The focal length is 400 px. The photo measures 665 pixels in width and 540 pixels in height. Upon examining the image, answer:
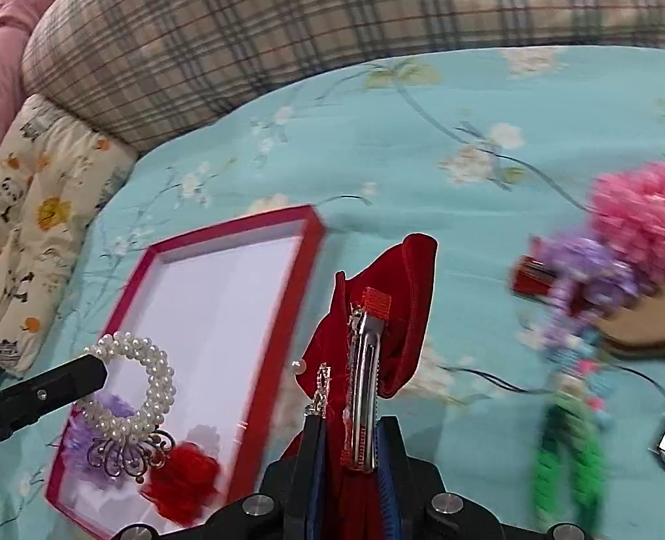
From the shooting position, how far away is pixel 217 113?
53.0cm

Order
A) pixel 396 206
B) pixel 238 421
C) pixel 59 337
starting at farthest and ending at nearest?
pixel 59 337, pixel 396 206, pixel 238 421

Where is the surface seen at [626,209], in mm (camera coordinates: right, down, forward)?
(165, -41, 184)

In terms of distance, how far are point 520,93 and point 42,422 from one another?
60.6cm

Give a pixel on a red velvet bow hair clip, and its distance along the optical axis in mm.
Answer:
(392, 320), 131 mm

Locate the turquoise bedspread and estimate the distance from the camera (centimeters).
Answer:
(470, 104), 32.7 centimeters

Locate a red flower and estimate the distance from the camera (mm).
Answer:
(183, 483), 212 mm

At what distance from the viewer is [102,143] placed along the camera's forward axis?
0.582 m

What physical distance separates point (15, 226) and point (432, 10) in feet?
2.202

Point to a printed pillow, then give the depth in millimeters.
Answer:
[19, 241], 519 millimeters

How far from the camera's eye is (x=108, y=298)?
441mm

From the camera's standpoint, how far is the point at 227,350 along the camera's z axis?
298mm

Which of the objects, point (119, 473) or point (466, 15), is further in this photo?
point (466, 15)

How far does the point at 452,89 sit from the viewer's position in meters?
0.341

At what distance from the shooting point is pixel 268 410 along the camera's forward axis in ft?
0.777

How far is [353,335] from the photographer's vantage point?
0.130 meters

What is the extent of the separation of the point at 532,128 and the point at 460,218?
0.348ft

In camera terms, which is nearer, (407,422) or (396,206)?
(407,422)

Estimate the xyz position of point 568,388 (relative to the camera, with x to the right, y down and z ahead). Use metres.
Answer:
(0.115, 0.055, 0.165)

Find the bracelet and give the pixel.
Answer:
[144,392]

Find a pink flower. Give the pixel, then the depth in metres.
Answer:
(653,215), 0.171 metres

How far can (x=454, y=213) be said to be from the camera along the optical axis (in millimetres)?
293

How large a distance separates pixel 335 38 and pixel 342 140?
14.5cm
